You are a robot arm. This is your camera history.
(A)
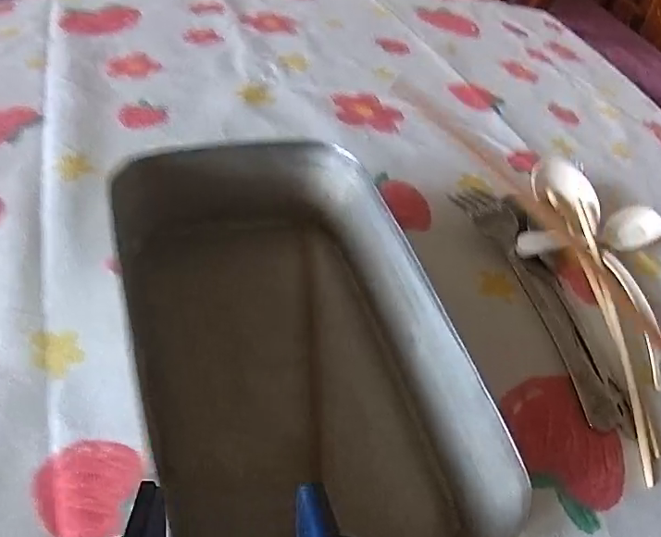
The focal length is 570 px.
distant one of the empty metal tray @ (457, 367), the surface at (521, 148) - the surface at (521, 148)
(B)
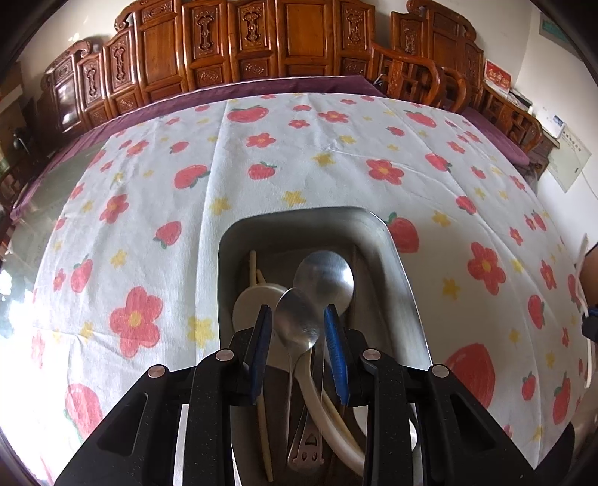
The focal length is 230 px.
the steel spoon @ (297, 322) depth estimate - 14.4 cm
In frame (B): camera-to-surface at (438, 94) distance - 49.0 cm
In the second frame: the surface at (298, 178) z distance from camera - 26.7 cm
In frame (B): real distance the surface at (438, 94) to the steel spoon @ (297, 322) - 78.4 cm
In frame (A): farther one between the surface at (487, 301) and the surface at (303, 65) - the surface at (303, 65)
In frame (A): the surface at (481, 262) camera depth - 33.2 cm
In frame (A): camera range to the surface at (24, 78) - 39.2 cm
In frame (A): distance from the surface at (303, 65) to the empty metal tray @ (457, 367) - 33.1 cm
